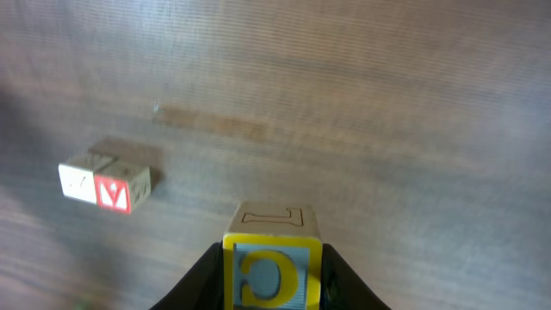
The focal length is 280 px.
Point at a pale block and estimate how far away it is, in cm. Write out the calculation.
Pixel: (272, 245)
Edges: (224, 256), (321, 256)
Apparent span = 321 - 224 = 97 px
True span ≈ 2.9 cm
Distance = focal length * true span / apparent span = 280 * 2.9 / 97 = 8.4 cm
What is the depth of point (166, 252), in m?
0.275
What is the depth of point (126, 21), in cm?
19.1
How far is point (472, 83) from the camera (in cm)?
17.1
